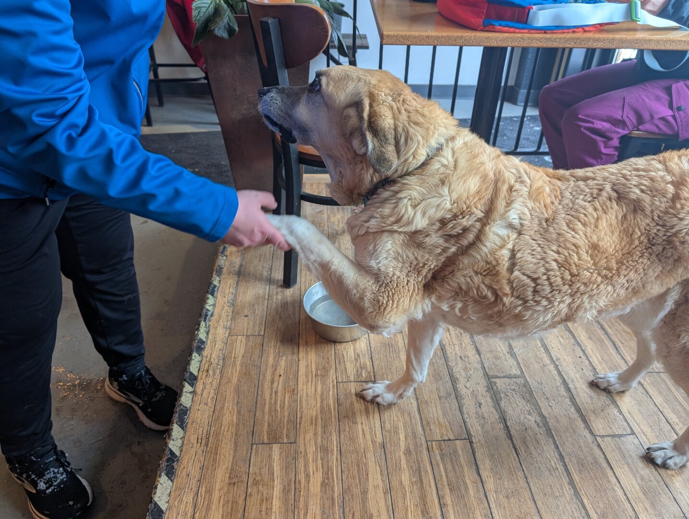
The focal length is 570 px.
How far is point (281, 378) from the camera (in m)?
1.698
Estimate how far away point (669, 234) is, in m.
1.277
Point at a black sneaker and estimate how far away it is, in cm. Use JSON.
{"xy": [144, 397], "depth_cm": 166.9}
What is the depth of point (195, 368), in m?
1.697
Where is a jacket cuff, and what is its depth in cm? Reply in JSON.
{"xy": [225, 216], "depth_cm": 115.2}
